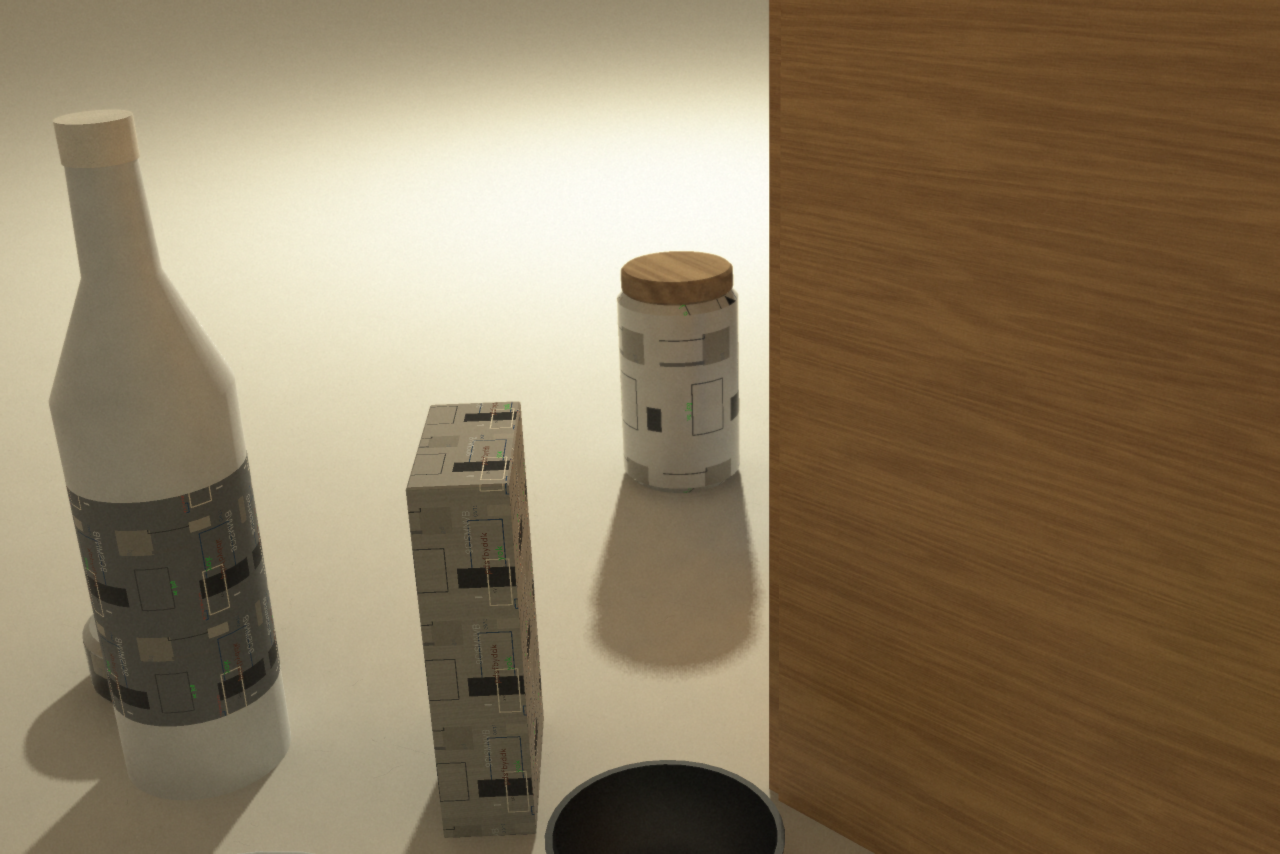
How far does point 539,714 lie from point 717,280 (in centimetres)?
31.9

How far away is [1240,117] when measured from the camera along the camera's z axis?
1.310 ft

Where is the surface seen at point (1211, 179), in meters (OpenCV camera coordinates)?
(0.164, -0.071, 0.411)

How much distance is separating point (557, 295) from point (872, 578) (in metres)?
0.799

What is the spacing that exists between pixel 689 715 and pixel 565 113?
5.075ft

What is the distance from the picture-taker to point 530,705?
615 mm

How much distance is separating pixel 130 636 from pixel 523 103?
1689mm

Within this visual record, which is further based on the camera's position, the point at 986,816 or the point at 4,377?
the point at 4,377

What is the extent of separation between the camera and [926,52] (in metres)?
0.465

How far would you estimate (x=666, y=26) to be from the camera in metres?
2.933

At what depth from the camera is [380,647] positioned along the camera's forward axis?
0.764 metres

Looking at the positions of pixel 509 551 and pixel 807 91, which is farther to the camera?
pixel 509 551

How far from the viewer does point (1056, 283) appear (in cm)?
45.7

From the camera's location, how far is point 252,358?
3.893 feet

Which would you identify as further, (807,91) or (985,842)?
(985,842)

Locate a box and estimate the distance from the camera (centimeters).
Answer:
(478, 616), 57.5 centimeters

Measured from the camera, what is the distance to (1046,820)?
0.528 meters

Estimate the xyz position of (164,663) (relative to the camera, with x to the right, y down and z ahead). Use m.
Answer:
(-0.206, 0.102, 0.621)
